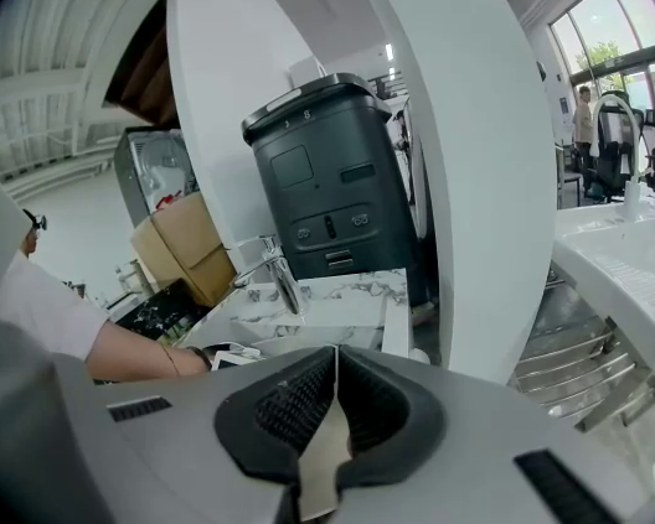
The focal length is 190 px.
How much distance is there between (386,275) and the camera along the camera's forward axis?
1.140ft

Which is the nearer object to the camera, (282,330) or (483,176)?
(483,176)

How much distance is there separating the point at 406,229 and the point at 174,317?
1.01 metres

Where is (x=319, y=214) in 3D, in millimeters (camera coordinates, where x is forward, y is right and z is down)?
(684, -31, -176)

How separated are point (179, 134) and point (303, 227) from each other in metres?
1.68

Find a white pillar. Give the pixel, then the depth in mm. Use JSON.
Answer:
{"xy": [457, 146], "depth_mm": 215}

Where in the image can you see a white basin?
[649, 270]

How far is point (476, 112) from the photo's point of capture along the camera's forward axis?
0.18 metres

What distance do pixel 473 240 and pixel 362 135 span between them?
0.48m

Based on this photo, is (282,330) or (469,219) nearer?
(469,219)

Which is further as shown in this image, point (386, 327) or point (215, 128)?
point (215, 128)

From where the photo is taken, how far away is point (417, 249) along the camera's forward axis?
717mm

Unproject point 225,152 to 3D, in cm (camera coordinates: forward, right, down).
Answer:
(74.0, -48.6, -50.6)

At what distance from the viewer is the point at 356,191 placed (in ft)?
2.00

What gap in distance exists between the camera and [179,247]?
0.65 m

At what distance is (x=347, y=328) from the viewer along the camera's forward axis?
319 millimetres

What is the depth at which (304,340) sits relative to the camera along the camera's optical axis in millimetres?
366

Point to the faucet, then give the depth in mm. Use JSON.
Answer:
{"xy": [272, 270], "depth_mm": 348}

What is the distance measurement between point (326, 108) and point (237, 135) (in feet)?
1.86

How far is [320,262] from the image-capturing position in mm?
772

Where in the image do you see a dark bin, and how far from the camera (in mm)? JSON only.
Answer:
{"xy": [330, 188], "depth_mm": 628}
